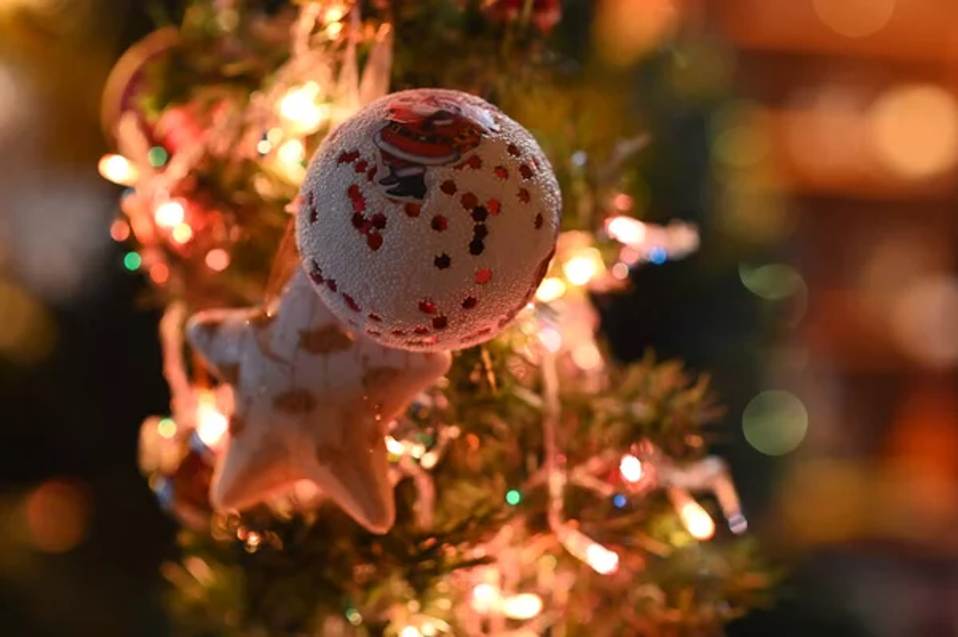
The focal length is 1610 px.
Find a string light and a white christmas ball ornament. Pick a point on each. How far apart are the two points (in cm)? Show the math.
String light: at (589, 551), depth ≈ 44.9 cm
White christmas ball ornament: at (428, 221), depth ≈ 37.5 cm
Gap in the image plane ≈ 9.8 cm
Depth gap = 44.9 − 37.5 = 7.4 cm
Total distance = √(gap in the image plane² + depth gap²) = √(9.8² + 7.4²) = 12.3 cm
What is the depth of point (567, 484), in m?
0.471
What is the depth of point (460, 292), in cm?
37.7
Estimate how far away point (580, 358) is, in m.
0.519
